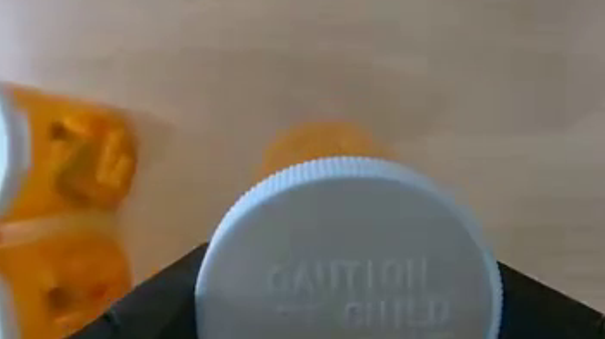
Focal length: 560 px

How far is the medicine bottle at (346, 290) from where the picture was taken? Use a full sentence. Looking through the camera, the medicine bottle at (346, 290) is about 8 centimeters away.
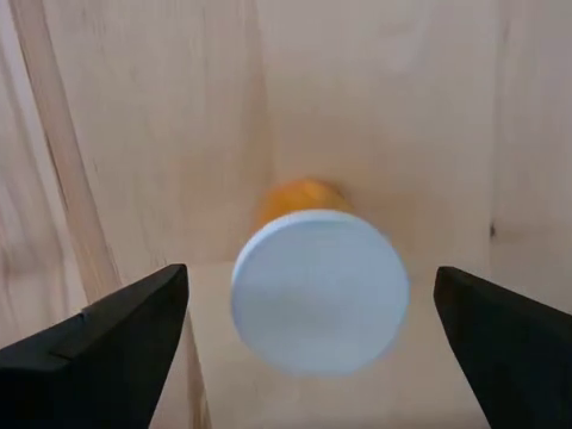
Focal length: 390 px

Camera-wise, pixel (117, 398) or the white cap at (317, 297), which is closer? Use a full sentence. In the comparison between pixel (117, 398) and the white cap at (317, 297), the closer to the camera is pixel (117, 398).
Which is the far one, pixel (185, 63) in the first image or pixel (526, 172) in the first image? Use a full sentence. Between pixel (185, 63) in the first image and pixel (526, 172) in the first image, the one lying at greater depth is pixel (185, 63) in the first image.
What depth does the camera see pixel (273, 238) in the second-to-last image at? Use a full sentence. The estimated depth of pixel (273, 238) in the second-to-last image from the camera is 8 centimeters.
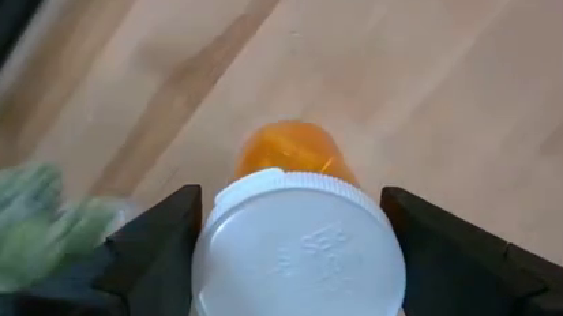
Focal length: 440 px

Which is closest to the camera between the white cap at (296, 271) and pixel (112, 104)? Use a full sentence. Between the white cap at (296, 271) and pixel (112, 104), the lens is nearest to the white cap at (296, 271).
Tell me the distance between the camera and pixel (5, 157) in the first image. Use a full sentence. Pixel (5, 157) in the first image lies at roughly 13 centimeters from the camera.
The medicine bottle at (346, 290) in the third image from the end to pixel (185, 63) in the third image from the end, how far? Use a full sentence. The distance separating the medicine bottle at (346, 290) in the third image from the end and pixel (185, 63) in the third image from the end is roughly 13 centimeters.
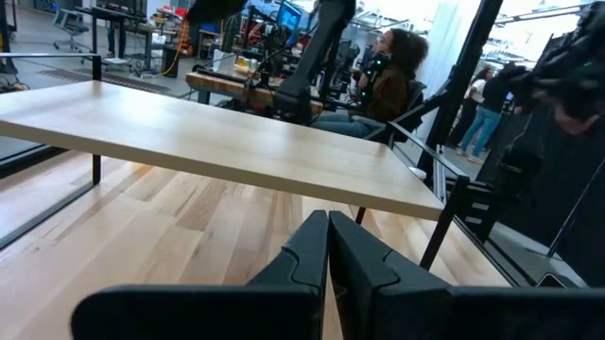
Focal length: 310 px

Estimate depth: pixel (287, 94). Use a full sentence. The distance from the camera to pixel (287, 94) comes out to 72 centimeters.
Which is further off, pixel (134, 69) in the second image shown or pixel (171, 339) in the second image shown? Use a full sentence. Of pixel (134, 69) in the second image shown and pixel (171, 339) in the second image shown, the one farther from the camera is pixel (134, 69) in the second image shown.
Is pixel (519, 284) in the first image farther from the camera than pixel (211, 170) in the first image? No.
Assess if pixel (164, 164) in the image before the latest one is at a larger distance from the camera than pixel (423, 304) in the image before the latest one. Yes.
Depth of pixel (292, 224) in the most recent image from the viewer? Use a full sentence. Along the camera's viewing axis, pixel (292, 224) in the most recent image is 45 centimeters out.
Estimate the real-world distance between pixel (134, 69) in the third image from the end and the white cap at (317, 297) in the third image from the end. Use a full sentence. The 3D distance between pixel (134, 69) in the third image from the end and the white cap at (317, 297) in the third image from the end comes to 11 centimeters.
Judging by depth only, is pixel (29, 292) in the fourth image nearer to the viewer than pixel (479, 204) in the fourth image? Yes.
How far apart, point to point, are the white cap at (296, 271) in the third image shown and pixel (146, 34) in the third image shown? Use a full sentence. The real-world distance between the white cap at (296, 271) in the third image shown and pixel (146, 34) in the third image shown is approximately 16 centimeters.
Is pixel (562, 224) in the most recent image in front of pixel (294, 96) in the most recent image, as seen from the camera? No.
